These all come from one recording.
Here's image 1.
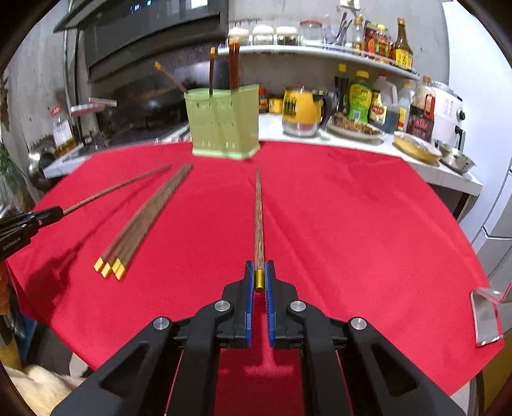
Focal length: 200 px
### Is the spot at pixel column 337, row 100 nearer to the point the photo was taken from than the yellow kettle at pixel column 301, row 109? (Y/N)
N

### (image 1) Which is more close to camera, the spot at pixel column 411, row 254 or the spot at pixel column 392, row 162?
spot at pixel column 411, row 254

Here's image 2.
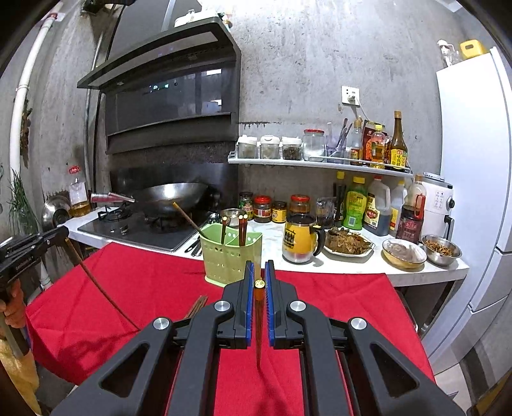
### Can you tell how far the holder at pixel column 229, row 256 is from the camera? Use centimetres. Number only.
43.0

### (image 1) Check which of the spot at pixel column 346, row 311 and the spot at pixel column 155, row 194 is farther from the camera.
spot at pixel column 155, row 194

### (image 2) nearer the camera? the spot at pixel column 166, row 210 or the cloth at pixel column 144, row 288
cloth at pixel column 144, row 288

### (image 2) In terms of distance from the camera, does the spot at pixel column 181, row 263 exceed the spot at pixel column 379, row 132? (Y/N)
N

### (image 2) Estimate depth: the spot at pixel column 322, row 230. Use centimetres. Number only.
52.2

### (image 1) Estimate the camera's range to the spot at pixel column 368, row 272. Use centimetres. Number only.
16.9

